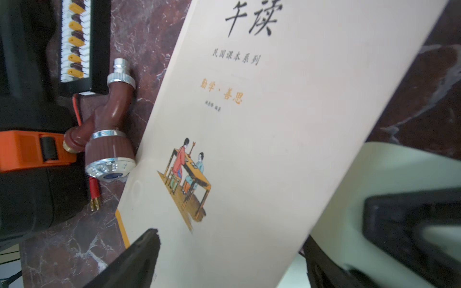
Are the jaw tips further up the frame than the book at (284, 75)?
No.

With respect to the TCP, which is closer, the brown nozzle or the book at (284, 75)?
The book.

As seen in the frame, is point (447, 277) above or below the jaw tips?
Below.

